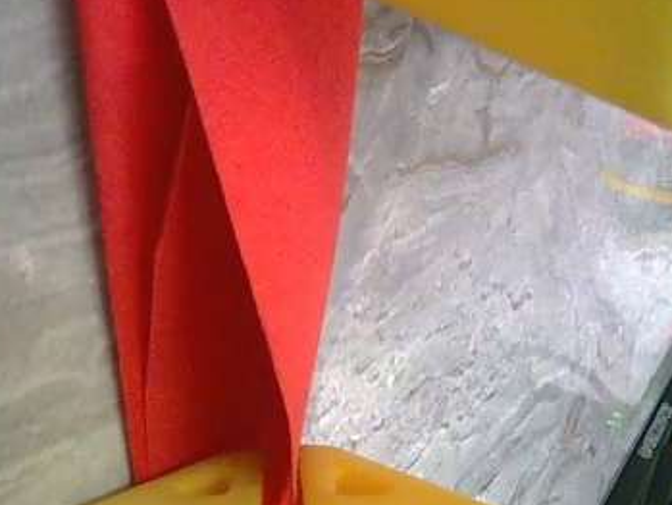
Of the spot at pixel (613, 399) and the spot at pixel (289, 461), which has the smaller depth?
Closer: the spot at pixel (289, 461)
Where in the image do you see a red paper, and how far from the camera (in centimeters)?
(237, 29), 7.1 cm
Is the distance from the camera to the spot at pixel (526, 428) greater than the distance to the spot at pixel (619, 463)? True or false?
false
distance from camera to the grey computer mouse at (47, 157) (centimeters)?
I can't see the grey computer mouse here.
